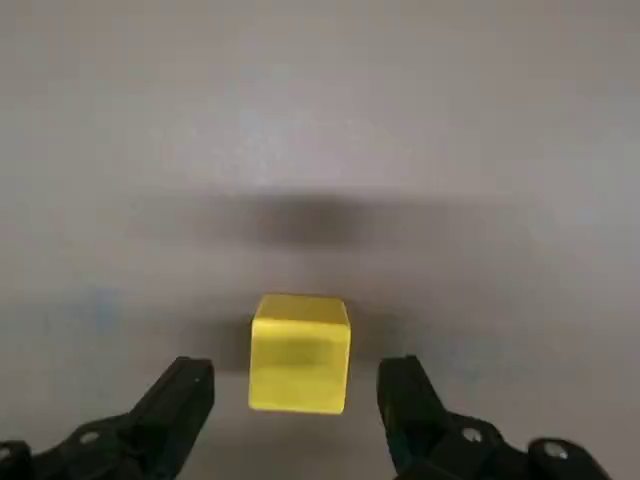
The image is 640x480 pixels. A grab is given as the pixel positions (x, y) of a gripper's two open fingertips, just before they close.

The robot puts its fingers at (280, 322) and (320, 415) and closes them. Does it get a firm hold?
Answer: No

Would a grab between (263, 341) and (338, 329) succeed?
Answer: No

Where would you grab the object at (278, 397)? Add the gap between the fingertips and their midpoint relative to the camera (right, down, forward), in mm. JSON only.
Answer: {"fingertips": [[238, 341], [362, 347]], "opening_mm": 71, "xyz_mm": [-13, 58, 223]}

